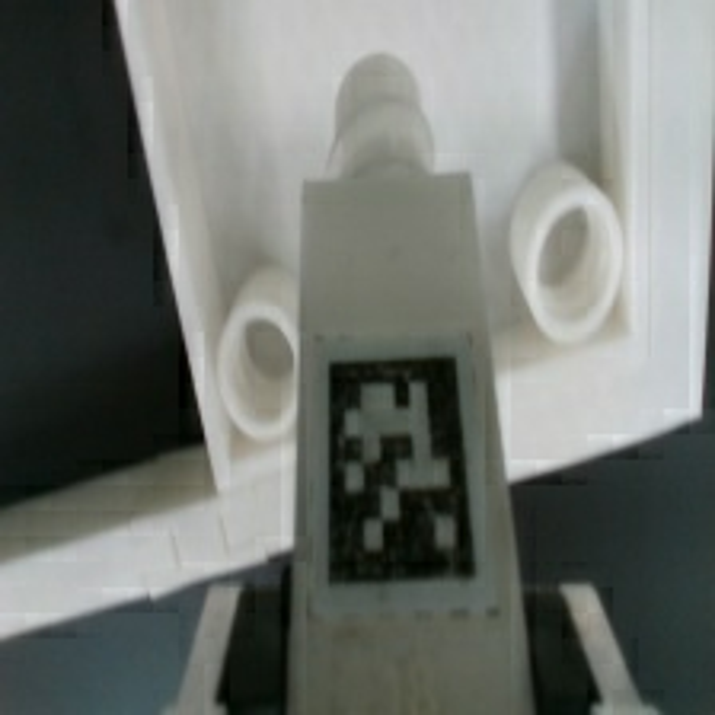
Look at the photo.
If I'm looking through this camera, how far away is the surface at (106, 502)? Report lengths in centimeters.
21.9 centimeters.
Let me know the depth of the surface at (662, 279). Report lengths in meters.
0.182 meters.
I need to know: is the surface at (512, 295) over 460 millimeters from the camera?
No.
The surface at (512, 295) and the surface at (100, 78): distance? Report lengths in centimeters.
16.9 centimeters.
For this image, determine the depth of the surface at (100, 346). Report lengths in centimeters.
21.7 centimeters.
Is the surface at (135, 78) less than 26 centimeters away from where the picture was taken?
Yes.
